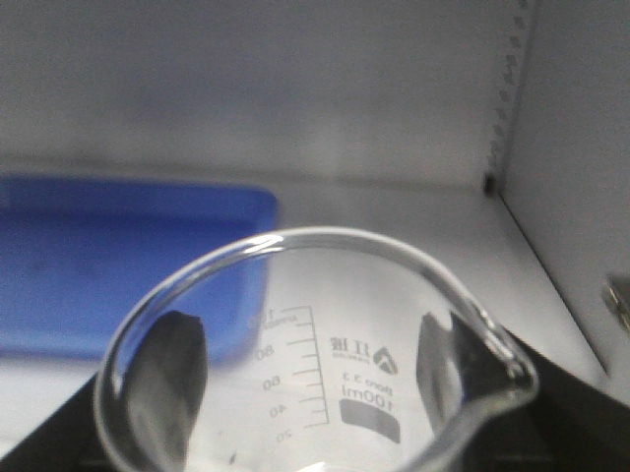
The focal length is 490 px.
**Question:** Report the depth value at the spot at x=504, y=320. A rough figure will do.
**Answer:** 404 millimetres

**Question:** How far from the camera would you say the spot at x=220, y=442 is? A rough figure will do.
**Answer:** 118 millimetres

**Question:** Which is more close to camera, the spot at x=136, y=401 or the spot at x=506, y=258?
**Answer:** the spot at x=136, y=401

